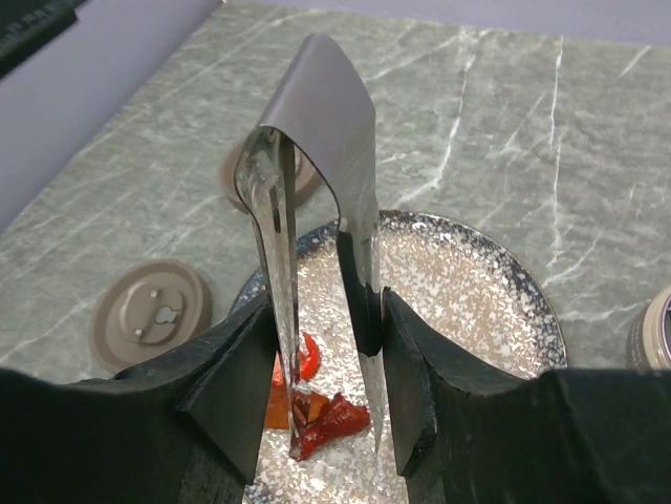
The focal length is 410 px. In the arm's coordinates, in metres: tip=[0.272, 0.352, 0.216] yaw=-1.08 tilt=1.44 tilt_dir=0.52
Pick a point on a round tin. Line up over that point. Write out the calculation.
Round tin: at (648, 341)
Going straight down, the gripper lands at: (328, 300)
Offset right in the image ~ 0.174 m
Offset up in the image ~ 0.028 m (as if seen from straight overhead; perspective puts the point's pixel below the landing spot)
Image right, in the arm's axes = (cos(yaw), sin(yaw)) = (cos(-1.08), sin(-1.08)) = (0.471, -0.882)
Image up, in the arm's axes = (-sin(yaw), cos(yaw)) = (0.882, 0.471)
Move = offset right * image right + offset up * image up = 0.174 * (0.471, -0.882) + 0.028 * (0.882, 0.471) = (0.107, -0.140) m
Target = tip + move = (0.272, 0.352) + (0.107, -0.140) = (0.379, 0.212) m
Length of the move = sqrt(0.107**2 + (-0.140)**2) = 0.176 m
Lined up before moving (within 0.02 m)? 0.176 >= 0.02, so no
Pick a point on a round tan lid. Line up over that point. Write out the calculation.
Round tan lid: at (157, 307)
Going straight down, the gripper lands at: (328, 300)
Offset right in the image ~ -0.213 m
Offset up in the image ~ 0.094 m
Image right, in the arm's axes = (cos(yaw), sin(yaw)) = (cos(-1.08), sin(-1.08)) = (0.471, -0.882)
Image up, in the arm's axes = (-sin(yaw), cos(yaw)) = (0.882, 0.471)
Move = offset right * image right + offset up * image up = -0.213 * (0.471, -0.882) + 0.094 * (0.882, 0.471) = (-0.017, 0.232) m
Target = tip + move = (0.272, 0.352) + (-0.017, 0.232) = (0.255, 0.584) m
Length of the move = sqrt((-0.017)**2 + 0.232**2) = 0.233 m
Lined up before moving (within 0.02 m)? 0.233 >= 0.02, so no
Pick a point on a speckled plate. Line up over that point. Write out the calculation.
Speckled plate: at (455, 275)
Going straight down, the gripper lands at: (328, 300)
Offset right in the image ~ 0.061 m
Offset up in the image ~ 0.107 m
Image right, in the arm's axes = (cos(yaw), sin(yaw)) = (cos(-1.08), sin(-1.08)) = (0.471, -0.882)
Image up, in the arm's axes = (-sin(yaw), cos(yaw)) = (0.882, 0.471)
Move = offset right * image right + offset up * image up = 0.061 * (0.471, -0.882) + 0.107 * (0.882, 0.471) = (0.123, -0.003) m
Target = tip + move = (0.272, 0.352) + (0.123, -0.003) = (0.395, 0.349) m
Length of the move = sqrt(0.123**2 + (-0.003)**2) = 0.123 m
Lined up before moving (within 0.02 m)? 0.123 >= 0.02, so no
